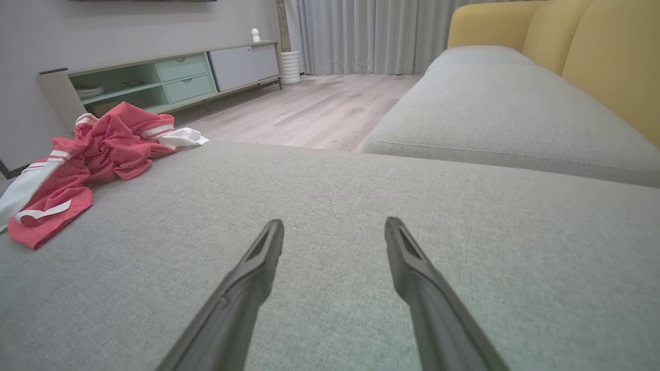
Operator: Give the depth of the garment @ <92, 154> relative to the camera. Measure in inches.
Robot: 14.0
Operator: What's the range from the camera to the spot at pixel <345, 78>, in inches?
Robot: 131.1
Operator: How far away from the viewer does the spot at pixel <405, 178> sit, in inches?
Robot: 11.8
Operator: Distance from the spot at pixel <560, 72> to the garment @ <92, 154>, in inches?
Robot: 67.0
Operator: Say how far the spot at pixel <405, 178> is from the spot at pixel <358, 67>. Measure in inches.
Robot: 148.6
